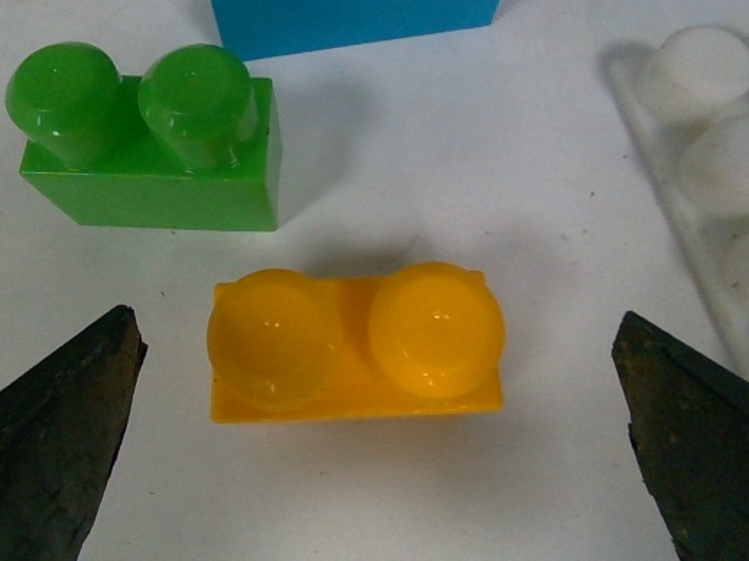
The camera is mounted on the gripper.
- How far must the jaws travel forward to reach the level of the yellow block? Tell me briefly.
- Approximately 0.014 m.
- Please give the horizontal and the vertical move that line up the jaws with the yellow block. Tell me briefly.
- Jog 0.002 m to the left and 0.017 m down.
